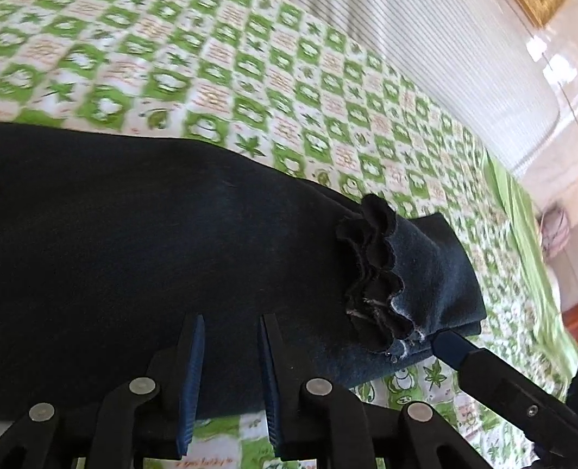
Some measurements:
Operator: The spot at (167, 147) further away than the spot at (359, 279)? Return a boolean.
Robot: false
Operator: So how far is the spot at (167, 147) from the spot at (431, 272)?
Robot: 20.5 cm
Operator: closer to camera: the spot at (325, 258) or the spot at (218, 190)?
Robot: the spot at (218, 190)
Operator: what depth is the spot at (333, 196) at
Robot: 27.8 cm
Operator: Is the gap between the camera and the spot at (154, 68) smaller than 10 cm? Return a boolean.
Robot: false
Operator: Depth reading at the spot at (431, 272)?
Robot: 23.9 cm
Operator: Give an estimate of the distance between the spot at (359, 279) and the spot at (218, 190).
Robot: 11.2 cm
